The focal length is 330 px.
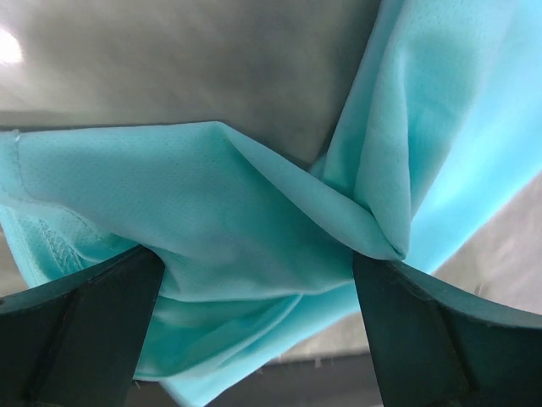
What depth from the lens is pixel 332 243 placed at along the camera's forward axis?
0.154 m

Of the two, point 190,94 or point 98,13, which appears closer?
point 98,13

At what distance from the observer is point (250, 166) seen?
0.448 feet

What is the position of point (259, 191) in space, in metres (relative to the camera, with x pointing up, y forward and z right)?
(0.006, 0.141, -0.004)

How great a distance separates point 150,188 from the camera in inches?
4.88

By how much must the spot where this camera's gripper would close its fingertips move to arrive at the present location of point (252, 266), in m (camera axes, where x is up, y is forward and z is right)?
(-0.010, 0.002, -0.002)

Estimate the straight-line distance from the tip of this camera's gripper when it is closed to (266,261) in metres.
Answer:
0.009

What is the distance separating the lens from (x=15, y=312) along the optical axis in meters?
0.066

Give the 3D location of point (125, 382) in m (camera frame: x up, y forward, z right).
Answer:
(-0.060, 0.112, -0.049)

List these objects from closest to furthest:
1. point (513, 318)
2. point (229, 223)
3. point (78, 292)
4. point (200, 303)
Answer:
point (513, 318) → point (78, 292) → point (229, 223) → point (200, 303)

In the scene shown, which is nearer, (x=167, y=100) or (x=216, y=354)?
(x=167, y=100)

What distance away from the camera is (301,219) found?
0.149 meters

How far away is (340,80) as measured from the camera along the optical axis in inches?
5.07

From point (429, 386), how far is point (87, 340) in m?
0.087

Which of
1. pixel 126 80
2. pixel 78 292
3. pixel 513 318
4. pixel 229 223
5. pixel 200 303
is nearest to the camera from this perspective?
pixel 513 318

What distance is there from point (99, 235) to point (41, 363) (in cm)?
6.8

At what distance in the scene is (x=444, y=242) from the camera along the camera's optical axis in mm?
187

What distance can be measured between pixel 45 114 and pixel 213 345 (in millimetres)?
128

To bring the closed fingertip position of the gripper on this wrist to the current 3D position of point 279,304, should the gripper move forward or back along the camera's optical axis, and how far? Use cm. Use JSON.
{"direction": "forward", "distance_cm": 2.3}

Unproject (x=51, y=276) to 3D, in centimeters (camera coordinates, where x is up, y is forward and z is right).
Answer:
(-2.9, 13.3, -8.8)

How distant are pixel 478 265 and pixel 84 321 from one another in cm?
26.9

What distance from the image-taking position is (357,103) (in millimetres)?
129

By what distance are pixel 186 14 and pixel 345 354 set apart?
268mm

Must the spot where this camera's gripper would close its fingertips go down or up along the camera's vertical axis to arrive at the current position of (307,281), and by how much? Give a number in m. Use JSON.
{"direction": "down", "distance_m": 0.018}

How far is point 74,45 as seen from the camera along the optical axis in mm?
97
